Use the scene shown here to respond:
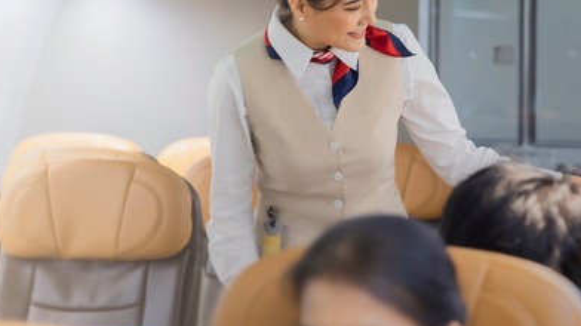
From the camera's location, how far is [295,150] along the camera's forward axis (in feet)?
11.2

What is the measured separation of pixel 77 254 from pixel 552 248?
8.96 feet

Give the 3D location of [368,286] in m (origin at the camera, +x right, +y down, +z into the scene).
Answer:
(0.10, 0.16, 1.81)

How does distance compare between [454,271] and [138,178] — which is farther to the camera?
[138,178]

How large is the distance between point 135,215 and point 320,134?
1.36 metres

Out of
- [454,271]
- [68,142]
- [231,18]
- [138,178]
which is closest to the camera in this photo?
[454,271]

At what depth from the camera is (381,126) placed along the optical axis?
3.47 metres

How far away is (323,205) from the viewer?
137 inches

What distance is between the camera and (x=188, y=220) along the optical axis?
4681 mm

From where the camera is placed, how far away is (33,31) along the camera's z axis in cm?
944

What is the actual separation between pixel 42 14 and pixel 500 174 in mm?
7514

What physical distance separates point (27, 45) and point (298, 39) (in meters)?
6.31

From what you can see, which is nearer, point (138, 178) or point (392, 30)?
point (392, 30)

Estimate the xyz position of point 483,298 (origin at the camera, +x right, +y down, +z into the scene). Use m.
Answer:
(0.28, 0.19, 1.98)

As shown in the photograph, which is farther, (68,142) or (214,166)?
(68,142)

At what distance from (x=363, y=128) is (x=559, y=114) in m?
5.85

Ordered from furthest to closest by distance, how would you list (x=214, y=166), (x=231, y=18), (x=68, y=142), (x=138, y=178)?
(x=231, y=18) > (x=68, y=142) > (x=138, y=178) > (x=214, y=166)

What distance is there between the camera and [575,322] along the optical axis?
1912 millimetres

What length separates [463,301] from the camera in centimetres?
196

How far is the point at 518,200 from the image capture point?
2.29 metres

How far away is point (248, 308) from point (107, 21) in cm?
779

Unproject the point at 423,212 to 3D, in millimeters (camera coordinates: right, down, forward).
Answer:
(550, 206, 5745)

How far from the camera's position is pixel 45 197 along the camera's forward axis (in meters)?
4.66
